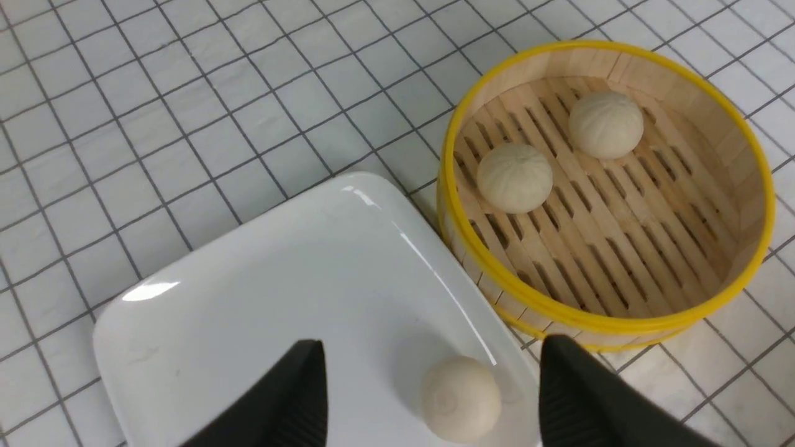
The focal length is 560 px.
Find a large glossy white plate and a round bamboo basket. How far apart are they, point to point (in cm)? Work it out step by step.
Large glossy white plate: at (338, 272), depth: about 41.5 cm
Round bamboo basket: at (605, 269), depth: about 38.9 cm
Gap across the image: about 18.8 cm
Depth gap = 41.5 - 38.9 = 2.6 cm
Total distance = sqrt(gap across the image^2 + depth gap^2) = sqrt(18.8^2 + 2.6^2) = 19.0 cm
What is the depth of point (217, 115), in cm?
48.3
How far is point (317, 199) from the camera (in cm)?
42.8
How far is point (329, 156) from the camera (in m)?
0.46
